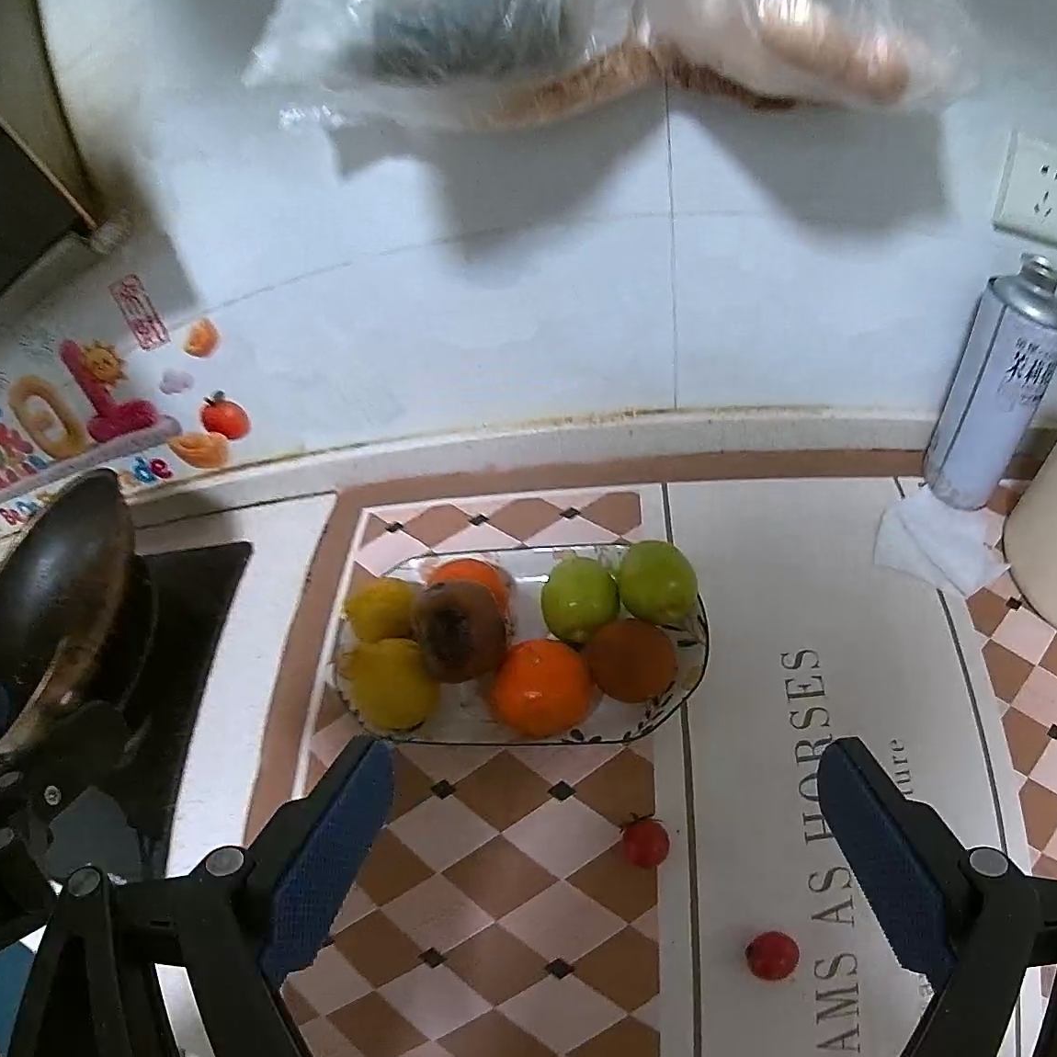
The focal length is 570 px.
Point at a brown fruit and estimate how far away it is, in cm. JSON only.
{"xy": [630, 656], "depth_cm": 35.2}
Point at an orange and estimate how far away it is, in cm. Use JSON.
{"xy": [543, 685], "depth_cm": 34.5}
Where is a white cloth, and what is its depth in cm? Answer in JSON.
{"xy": [926, 539], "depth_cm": 42.9}
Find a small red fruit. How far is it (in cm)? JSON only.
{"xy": [773, 955], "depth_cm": 26.7}
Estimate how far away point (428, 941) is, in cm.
30.5
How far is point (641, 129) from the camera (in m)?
0.283
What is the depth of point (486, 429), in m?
0.507
